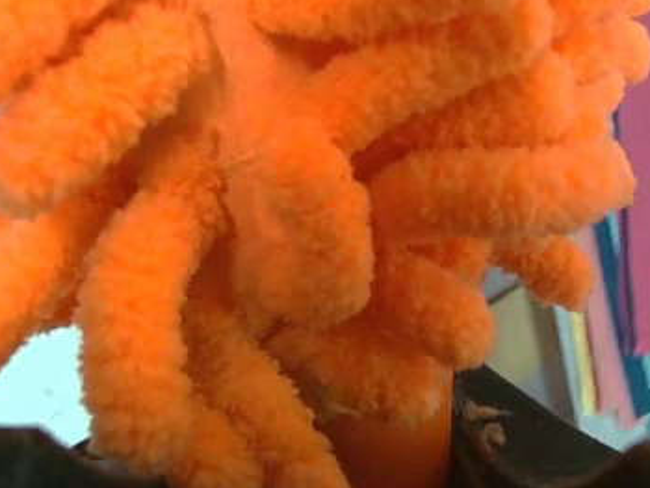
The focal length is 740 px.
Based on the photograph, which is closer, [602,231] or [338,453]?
[338,453]

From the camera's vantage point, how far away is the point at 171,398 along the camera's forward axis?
6.4cm

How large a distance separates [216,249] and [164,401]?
1.6 cm

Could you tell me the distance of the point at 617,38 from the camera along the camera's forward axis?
0.077 metres

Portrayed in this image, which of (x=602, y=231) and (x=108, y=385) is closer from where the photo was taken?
(x=108, y=385)

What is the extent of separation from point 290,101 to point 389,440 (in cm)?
3.6

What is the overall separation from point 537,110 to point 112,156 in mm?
39

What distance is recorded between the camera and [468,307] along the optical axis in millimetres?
74

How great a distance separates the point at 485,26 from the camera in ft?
0.206

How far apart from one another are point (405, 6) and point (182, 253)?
0.030 m

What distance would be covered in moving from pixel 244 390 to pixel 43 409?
0.867ft

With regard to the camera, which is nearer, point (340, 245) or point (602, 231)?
point (340, 245)

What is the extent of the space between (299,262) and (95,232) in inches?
0.85

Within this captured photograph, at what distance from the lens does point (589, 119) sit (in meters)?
0.074

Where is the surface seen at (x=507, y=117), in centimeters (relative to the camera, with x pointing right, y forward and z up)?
(1.7, 6.8, 1.2)

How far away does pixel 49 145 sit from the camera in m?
0.064

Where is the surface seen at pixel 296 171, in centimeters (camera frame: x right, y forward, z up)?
(-0.2, 6.5, 0.6)

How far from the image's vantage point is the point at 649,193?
0.291 meters

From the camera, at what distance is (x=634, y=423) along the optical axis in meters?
0.286

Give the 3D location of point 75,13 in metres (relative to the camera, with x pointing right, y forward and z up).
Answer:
(-0.021, 0.064, 0.020)

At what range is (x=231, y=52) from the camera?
0.223ft
